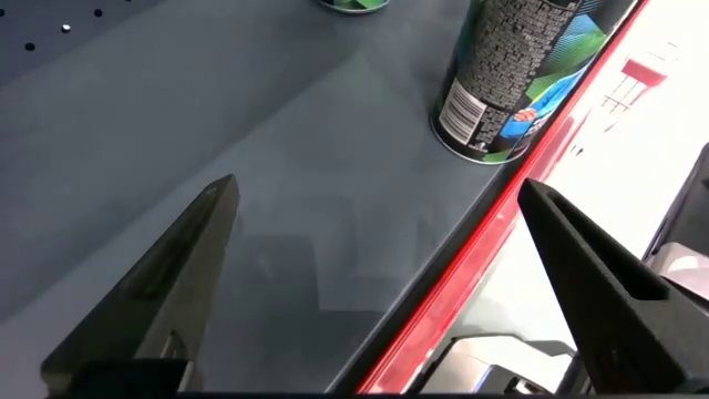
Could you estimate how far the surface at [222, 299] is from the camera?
about 17.7 centimetres
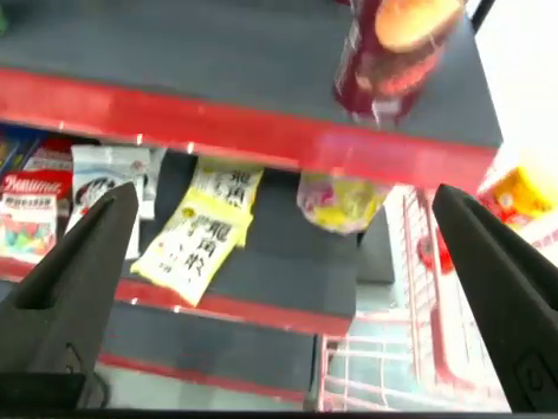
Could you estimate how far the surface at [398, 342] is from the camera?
about 116.3 centimetres
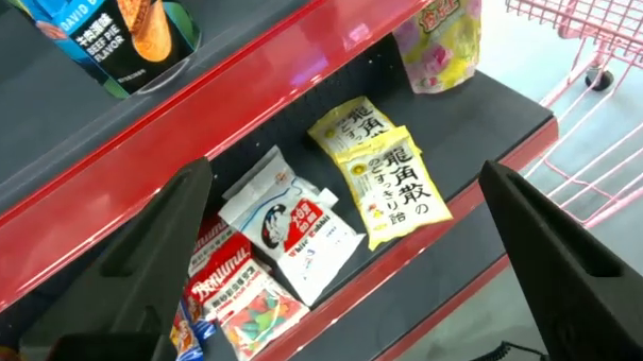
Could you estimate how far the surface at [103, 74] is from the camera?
about 18.4 centimetres
